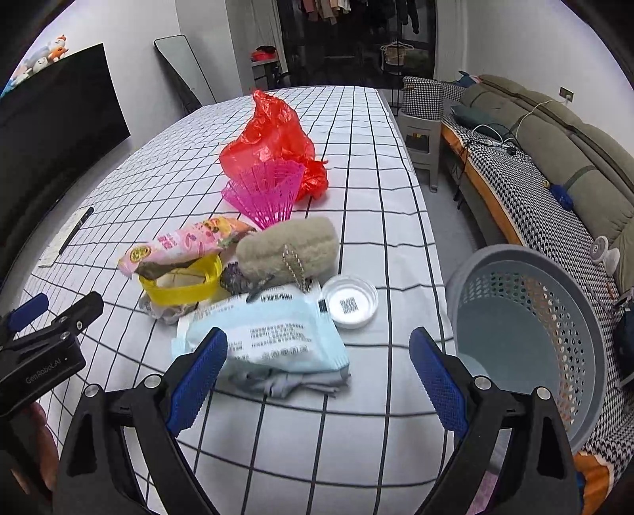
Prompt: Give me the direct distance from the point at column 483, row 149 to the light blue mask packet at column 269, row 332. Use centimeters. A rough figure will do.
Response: ~139cm

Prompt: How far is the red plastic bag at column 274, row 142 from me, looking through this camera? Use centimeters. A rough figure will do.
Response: The depth is 22cm.

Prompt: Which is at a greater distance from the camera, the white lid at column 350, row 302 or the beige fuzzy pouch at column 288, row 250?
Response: The white lid is further.

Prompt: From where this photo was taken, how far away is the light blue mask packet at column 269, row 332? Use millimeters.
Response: Its depth is about 129mm.

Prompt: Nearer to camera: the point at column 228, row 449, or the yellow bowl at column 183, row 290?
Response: Pretty sure it's the point at column 228, row 449.

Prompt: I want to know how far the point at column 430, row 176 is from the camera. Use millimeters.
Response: The camera is 1437mm from the point at column 430, row 176.

